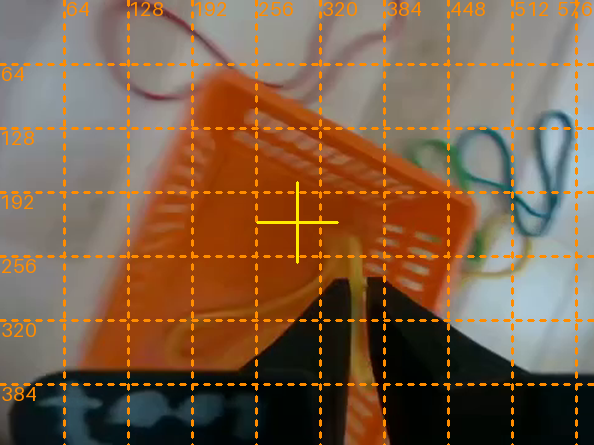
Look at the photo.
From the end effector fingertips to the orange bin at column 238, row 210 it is 4 inches.
